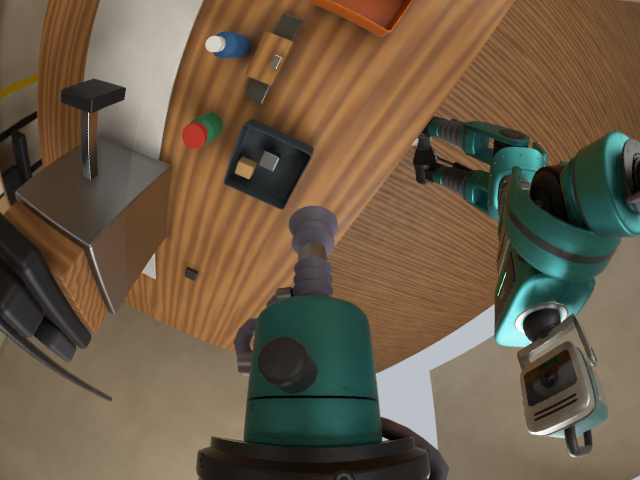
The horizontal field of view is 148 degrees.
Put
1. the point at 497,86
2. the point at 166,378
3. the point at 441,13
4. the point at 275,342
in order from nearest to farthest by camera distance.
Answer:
the point at 275,342, the point at 441,13, the point at 497,86, the point at 166,378

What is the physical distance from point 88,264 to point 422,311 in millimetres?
2559

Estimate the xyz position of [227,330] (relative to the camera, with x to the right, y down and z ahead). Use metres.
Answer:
(-0.472, 0.462, 1.149)

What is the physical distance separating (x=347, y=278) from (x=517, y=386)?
263.4 centimetres

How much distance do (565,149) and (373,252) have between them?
173.0 cm

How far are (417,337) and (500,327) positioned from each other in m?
2.68

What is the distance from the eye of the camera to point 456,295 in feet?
6.94

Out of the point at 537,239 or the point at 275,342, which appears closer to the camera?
the point at 275,342

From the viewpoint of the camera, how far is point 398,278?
199.2 centimetres

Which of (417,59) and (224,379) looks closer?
(417,59)

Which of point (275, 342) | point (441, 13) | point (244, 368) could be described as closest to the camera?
point (275, 342)

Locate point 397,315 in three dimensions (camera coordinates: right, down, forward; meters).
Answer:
(0.787, 0.767, 2.357)

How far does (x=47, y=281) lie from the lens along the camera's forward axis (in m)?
0.24

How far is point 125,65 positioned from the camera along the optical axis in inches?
14.68

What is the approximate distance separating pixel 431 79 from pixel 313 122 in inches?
10.89

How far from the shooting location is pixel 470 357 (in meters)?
2.87

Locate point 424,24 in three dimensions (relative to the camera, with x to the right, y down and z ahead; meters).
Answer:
(0.209, -0.431, 0.331)

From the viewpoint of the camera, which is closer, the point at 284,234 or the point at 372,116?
the point at 372,116

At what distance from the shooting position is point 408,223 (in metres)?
1.63

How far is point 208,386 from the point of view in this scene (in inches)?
72.78

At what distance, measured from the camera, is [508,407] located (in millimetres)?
1911

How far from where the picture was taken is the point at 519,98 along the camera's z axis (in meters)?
0.96

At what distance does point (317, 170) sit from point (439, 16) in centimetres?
45.9
